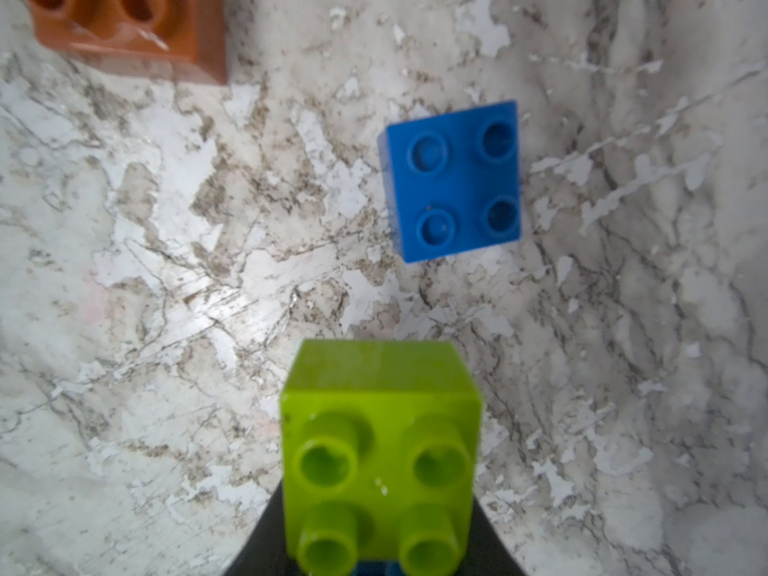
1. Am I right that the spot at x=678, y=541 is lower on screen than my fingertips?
Yes.
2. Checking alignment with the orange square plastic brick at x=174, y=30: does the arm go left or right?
Left.
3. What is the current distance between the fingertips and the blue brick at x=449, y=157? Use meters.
Around 0.084 m.
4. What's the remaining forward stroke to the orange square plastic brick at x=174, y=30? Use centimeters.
Around 1.7 cm.
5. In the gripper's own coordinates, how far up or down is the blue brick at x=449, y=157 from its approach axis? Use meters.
0.079 m up.
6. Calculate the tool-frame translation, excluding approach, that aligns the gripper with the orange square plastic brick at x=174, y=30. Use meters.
0.039 m left, then 0.102 m up.
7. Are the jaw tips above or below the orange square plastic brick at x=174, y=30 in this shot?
Below.
